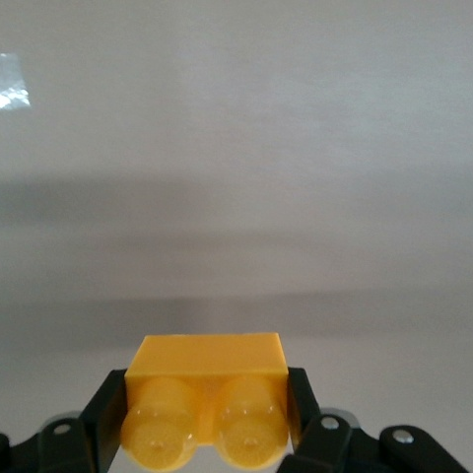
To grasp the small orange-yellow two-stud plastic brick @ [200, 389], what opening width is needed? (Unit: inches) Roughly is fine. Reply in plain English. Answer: From the image, the width of the small orange-yellow two-stud plastic brick @ [200, 389] is estimated at 2 inches.
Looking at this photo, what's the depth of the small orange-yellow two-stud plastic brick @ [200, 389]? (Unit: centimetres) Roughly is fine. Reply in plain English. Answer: The estimated depth of the small orange-yellow two-stud plastic brick @ [200, 389] from the camera is 14 centimetres.
